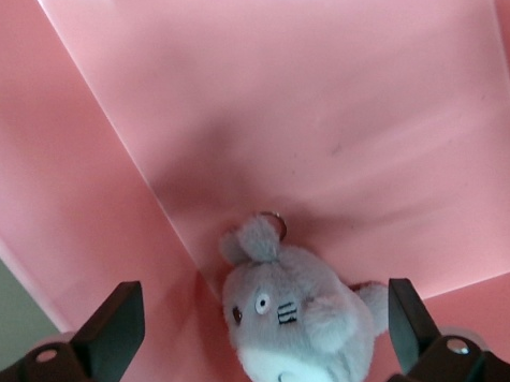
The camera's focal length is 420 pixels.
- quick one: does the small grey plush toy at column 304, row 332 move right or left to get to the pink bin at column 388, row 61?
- Right
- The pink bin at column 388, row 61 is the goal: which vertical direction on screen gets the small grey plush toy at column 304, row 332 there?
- Up
